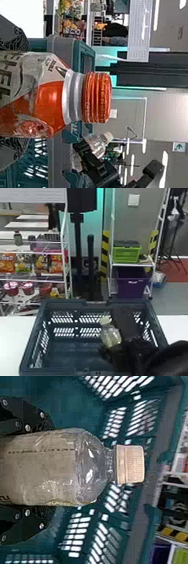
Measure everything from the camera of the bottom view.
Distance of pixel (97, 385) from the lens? 16.7 in
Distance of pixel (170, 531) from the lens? 74.3 in
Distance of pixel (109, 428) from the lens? 17.5 in
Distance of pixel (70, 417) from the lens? 17.2 in
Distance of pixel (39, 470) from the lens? 5.5 in
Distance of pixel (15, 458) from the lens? 5.8 in
